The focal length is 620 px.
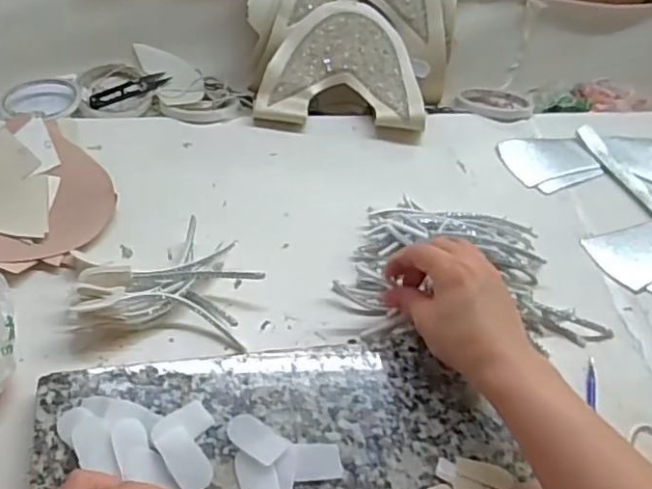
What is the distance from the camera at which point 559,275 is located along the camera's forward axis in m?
0.608

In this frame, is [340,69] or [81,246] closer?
[81,246]

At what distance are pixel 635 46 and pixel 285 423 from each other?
0.695m

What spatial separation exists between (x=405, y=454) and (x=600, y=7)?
63.4cm

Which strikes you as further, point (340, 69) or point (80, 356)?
point (340, 69)

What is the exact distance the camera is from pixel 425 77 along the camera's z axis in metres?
0.726

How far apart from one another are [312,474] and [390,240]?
0.220m

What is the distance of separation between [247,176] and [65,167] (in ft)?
0.589

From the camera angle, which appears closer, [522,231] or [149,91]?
[522,231]

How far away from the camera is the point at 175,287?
0.504 metres

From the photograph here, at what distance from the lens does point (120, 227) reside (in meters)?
0.558

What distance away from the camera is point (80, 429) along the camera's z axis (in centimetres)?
40.0

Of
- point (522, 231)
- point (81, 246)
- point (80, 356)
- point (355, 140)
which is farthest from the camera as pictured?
point (355, 140)

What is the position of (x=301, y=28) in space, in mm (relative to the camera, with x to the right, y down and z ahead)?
(-30, -242, 685)

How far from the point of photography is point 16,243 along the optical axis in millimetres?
510

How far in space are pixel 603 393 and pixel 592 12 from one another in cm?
50.1

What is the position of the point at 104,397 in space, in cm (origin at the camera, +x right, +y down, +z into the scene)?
(-15.8, 10.9, 42.8)

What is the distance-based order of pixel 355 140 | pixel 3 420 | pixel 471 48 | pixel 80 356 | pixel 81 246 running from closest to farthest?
pixel 3 420 → pixel 80 356 → pixel 81 246 → pixel 355 140 → pixel 471 48

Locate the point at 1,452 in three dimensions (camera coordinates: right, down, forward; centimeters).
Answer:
(-22.9, 14.6, 41.6)

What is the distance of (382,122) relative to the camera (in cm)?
69.3

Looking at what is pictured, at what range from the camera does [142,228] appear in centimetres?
56.4

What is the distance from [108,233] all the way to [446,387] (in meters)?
0.318

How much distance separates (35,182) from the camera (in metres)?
0.552
